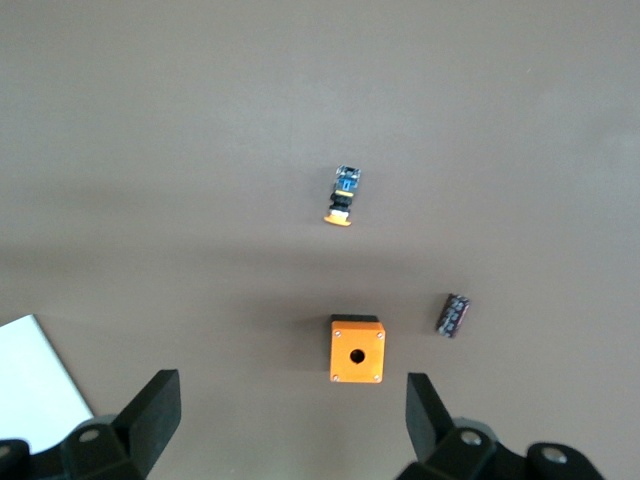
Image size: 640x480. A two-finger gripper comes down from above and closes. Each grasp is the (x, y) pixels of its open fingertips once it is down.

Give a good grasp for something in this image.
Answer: [[324, 192], [359, 198]]

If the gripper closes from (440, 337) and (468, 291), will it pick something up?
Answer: Yes

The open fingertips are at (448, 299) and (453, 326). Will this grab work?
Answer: No

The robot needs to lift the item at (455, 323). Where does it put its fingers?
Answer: [[434, 305], [466, 321]]

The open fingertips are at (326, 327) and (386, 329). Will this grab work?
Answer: Yes

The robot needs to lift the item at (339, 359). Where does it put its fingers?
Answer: [[324, 346], [385, 347]]

